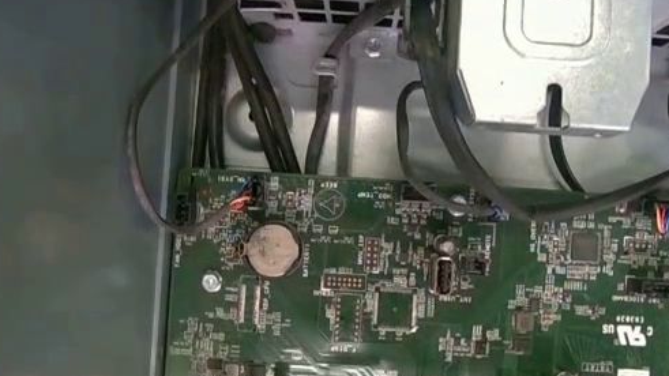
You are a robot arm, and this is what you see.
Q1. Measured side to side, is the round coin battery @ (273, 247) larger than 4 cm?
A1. No

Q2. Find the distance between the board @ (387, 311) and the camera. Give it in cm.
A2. 21.2

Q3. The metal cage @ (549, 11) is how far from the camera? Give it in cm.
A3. 13.3

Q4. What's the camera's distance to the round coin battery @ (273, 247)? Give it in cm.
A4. 20.6

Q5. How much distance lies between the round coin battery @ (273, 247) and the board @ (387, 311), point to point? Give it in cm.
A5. 5.1

